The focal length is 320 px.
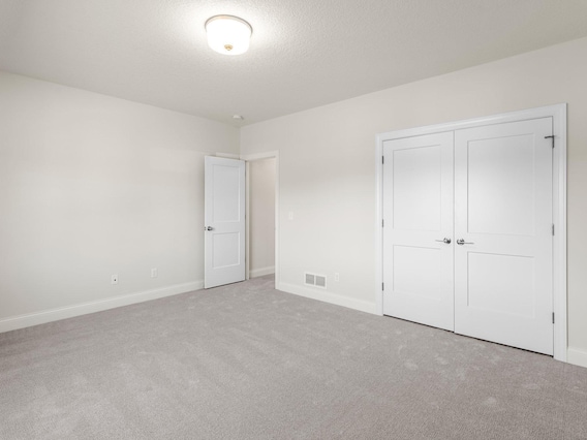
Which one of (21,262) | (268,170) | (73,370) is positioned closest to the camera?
(73,370)

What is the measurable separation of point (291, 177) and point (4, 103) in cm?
341

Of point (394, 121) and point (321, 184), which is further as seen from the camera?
point (321, 184)

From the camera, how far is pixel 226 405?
2080 millimetres

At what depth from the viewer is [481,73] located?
3.13 metres

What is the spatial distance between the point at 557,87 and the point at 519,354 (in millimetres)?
2333

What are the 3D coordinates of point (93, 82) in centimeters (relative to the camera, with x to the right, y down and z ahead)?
(-226, -156, 358)

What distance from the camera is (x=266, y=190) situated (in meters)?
6.26

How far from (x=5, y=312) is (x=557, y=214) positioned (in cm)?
543

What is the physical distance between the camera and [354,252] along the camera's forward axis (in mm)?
4098

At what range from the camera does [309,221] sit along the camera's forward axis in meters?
4.62

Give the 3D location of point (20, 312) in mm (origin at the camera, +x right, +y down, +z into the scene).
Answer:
(-2971, 1005, 3439)

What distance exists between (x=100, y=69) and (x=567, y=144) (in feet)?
14.4

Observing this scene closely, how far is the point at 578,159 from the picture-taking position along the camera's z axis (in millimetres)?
2660

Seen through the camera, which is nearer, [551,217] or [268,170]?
[551,217]

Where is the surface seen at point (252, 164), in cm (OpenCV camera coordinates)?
(-76, -103, 591)

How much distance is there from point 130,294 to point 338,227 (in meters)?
2.95

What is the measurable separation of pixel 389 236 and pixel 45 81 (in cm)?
428

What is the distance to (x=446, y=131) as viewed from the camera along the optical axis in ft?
11.0

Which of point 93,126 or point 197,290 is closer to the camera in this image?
point 93,126

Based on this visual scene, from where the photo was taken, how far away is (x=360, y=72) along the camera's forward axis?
3.34 m

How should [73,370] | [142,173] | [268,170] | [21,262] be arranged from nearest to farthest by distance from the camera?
[73,370] → [21,262] → [142,173] → [268,170]

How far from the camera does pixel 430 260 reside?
3482 mm
